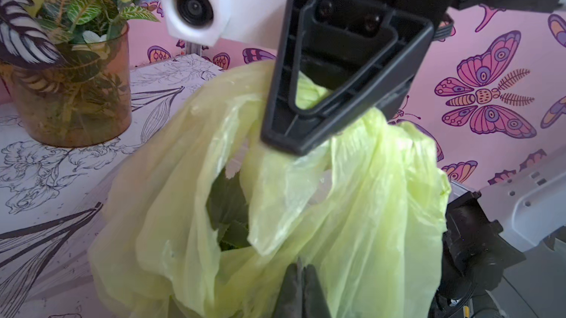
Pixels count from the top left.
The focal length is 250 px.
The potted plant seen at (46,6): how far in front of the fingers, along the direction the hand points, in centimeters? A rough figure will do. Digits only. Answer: 28
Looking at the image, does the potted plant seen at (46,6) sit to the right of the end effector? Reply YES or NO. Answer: NO.
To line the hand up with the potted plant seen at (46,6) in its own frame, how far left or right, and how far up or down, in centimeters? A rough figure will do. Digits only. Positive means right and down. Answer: (-31, -8)
